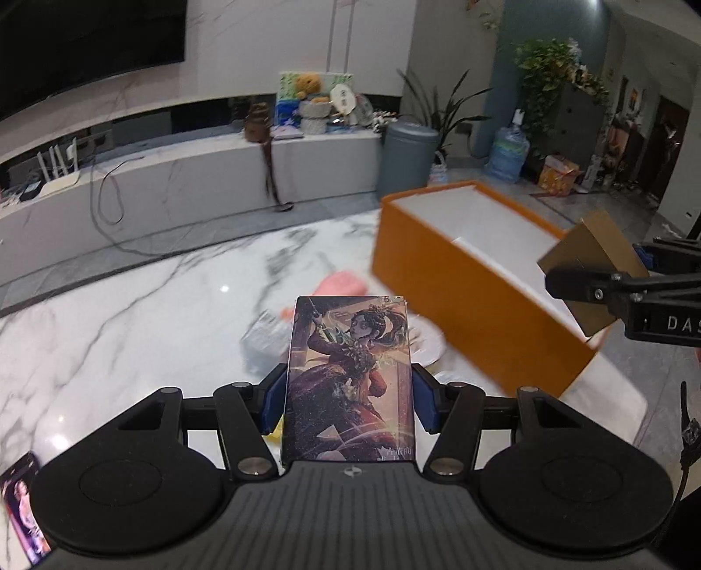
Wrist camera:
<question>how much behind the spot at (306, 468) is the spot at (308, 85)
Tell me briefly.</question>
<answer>Just about 118.8 cm.</answer>
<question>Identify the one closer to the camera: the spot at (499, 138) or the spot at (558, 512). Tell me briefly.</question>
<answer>The spot at (558, 512), by the look of it.</answer>
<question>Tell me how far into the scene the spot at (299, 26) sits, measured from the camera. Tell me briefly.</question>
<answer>110.3 cm, roughly.</answer>
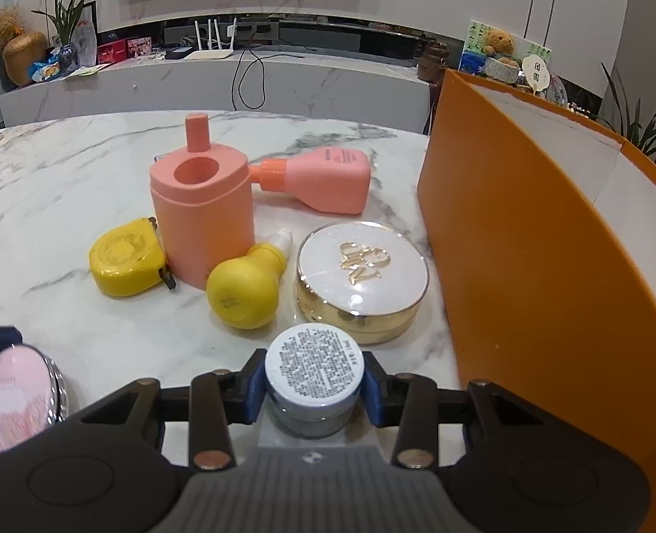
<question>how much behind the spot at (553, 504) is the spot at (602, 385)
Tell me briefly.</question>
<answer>Just about 2.8 cm.</answer>
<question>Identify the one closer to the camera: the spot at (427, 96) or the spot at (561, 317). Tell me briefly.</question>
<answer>The spot at (561, 317), by the look of it.</answer>
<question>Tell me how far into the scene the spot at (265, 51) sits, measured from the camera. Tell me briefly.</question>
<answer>123.5 cm, roughly.</answer>
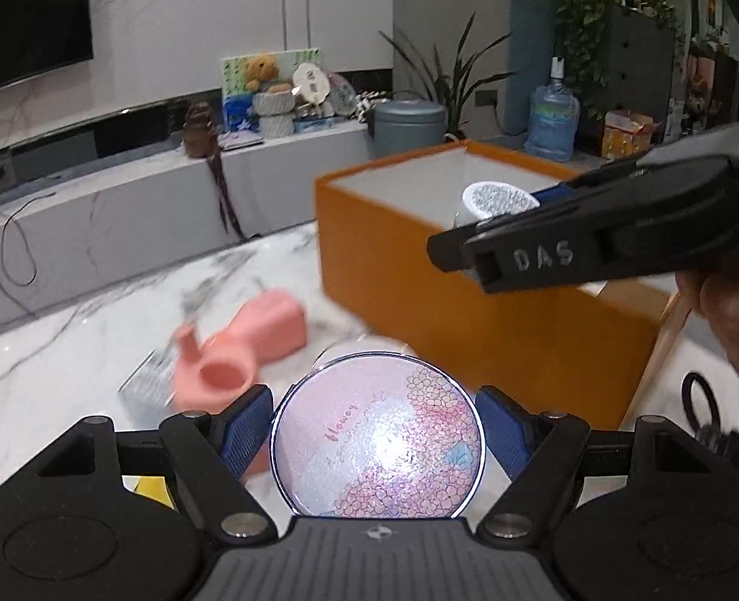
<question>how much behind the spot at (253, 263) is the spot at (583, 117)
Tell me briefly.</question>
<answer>Just about 174.3 cm.</answer>
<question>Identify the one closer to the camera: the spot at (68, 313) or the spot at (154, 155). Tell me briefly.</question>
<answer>The spot at (68, 313), by the look of it.</answer>
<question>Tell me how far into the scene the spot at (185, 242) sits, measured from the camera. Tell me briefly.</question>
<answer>133.3 cm, roughly.</answer>
